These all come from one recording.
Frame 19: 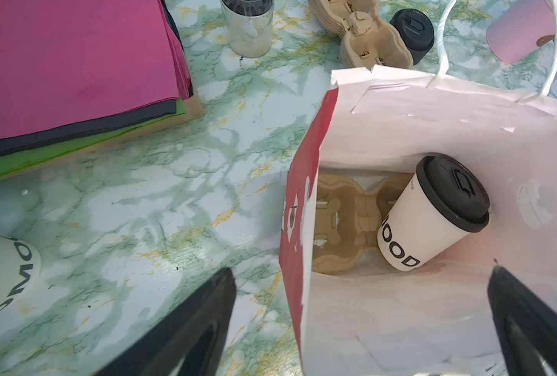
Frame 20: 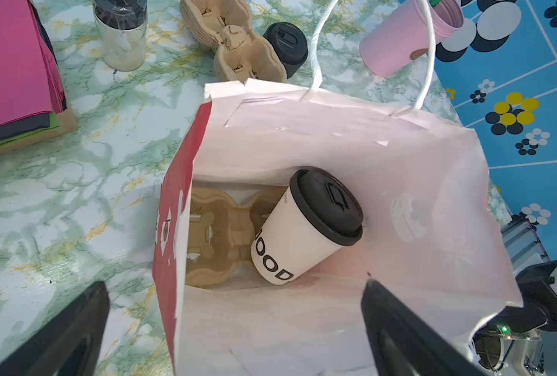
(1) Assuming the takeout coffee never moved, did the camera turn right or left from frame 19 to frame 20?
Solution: right
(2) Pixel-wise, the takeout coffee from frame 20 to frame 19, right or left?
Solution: right
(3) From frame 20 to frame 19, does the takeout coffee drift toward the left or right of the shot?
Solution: right
